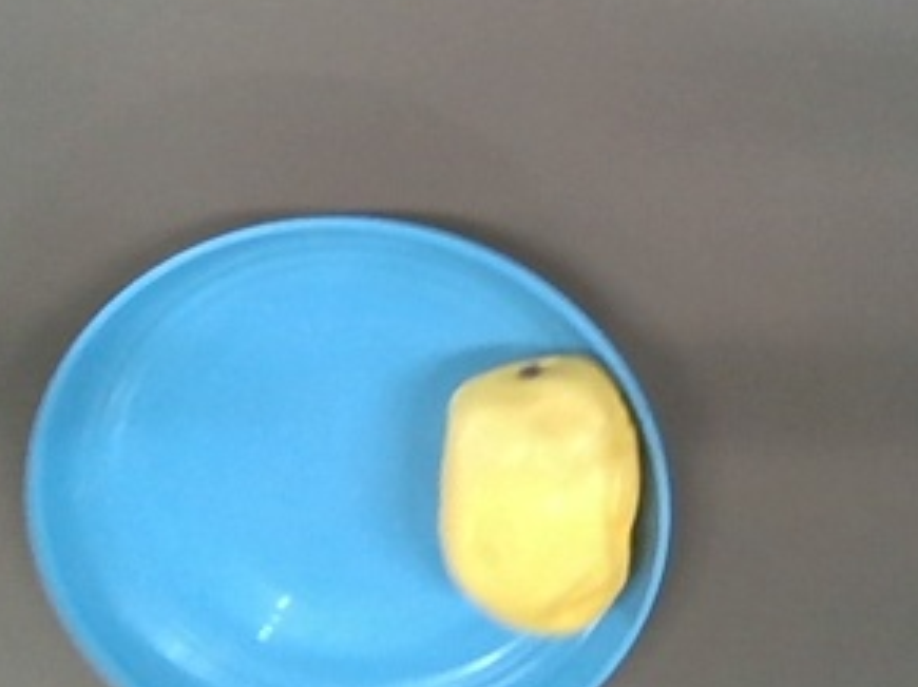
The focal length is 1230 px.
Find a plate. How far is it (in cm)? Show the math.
Position in the image: (232, 463)
Opposite edges: (30, 500), (669, 500)
Apparent size = 669 - 30 = 639 px
Real size ≈ 20.3 cm
Depth = focal length × real size / apparent size = 1230 × 20.3 / 639 = 39.1 cm
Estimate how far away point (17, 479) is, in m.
0.405
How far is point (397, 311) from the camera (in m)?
0.379
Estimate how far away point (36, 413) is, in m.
0.397
